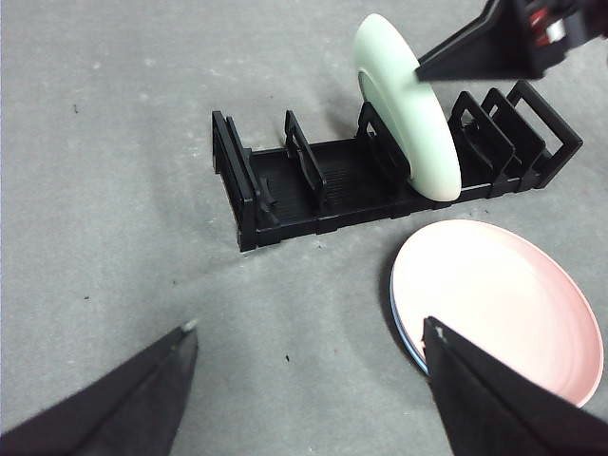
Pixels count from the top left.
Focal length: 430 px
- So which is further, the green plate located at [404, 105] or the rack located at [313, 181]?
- It's the rack.
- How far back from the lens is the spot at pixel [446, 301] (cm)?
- Maybe 42.5 centimeters.
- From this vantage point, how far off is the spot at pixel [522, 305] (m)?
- That's 0.437 meters.
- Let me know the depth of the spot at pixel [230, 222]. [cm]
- About 44.4 centimeters from the camera.
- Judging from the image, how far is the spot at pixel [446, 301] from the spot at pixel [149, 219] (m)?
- I'd say 0.304 meters.
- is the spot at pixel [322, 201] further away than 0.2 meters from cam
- Yes.
